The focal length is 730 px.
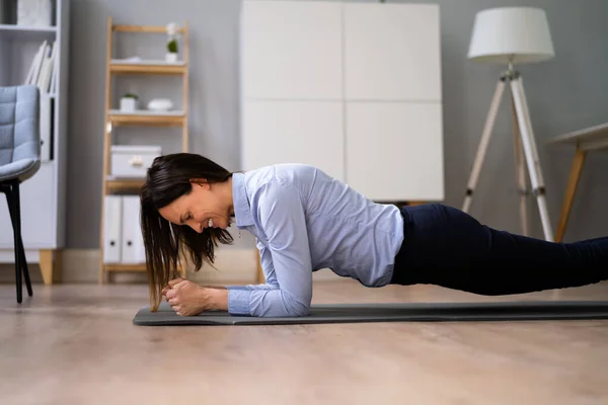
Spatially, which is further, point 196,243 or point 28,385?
point 196,243

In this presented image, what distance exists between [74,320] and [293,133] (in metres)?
2.36

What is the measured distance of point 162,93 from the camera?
4.81m

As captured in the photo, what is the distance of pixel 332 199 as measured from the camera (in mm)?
1929

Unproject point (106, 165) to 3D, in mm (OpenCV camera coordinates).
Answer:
(-1197, -225, 4453)

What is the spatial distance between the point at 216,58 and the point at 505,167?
2087 mm

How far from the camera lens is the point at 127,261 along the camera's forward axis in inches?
175

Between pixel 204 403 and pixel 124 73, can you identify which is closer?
pixel 204 403

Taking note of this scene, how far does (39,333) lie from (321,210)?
2.58ft

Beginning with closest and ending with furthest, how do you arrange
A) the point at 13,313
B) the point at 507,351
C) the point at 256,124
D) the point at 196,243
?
the point at 507,351 < the point at 196,243 < the point at 13,313 < the point at 256,124

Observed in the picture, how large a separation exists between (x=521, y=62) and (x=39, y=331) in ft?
11.7

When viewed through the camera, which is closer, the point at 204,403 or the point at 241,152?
the point at 204,403

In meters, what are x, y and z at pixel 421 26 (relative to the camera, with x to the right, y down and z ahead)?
(0.71, -1.07, 4.46)

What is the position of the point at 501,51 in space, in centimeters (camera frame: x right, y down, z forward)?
(115, -88, 427)

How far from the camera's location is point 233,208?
192cm

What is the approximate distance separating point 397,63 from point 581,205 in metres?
1.72

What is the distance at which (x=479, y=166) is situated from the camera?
4.38m

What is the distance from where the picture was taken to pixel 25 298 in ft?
10.4

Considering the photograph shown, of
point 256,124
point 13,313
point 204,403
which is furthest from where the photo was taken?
point 256,124

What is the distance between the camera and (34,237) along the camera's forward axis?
432cm

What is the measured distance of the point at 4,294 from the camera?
3.40 metres

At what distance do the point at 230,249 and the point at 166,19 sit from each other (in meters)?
1.57

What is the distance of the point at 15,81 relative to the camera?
4.66m
